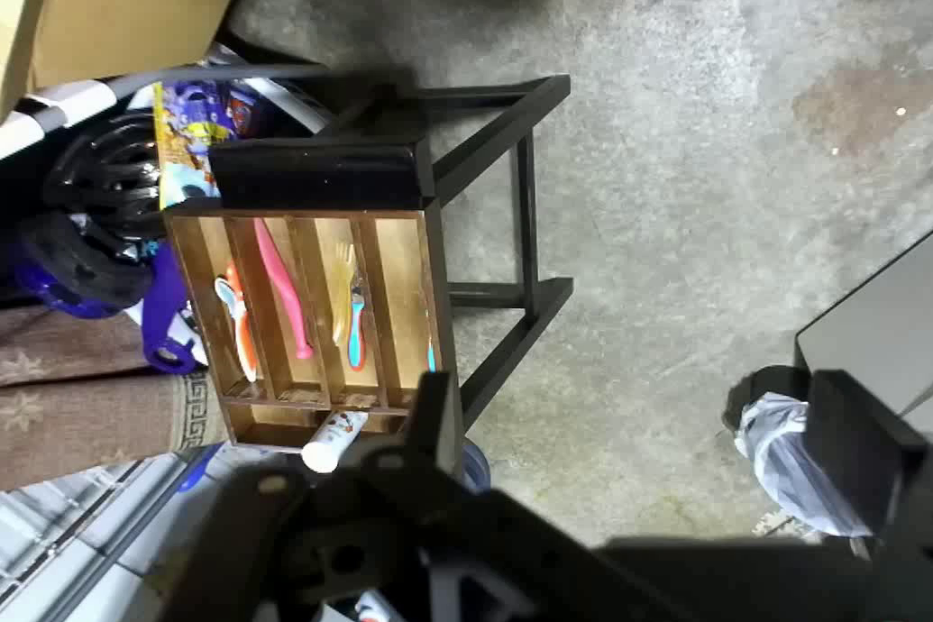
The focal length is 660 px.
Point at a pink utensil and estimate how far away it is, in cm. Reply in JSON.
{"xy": [274, 266], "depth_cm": 71.9}
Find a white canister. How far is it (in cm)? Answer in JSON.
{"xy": [338, 431], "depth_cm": 76.3}
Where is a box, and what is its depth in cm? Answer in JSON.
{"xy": [22, 36], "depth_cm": 62.5}
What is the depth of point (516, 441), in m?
1.674
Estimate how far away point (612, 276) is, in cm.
140.0
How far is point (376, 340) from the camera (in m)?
0.718
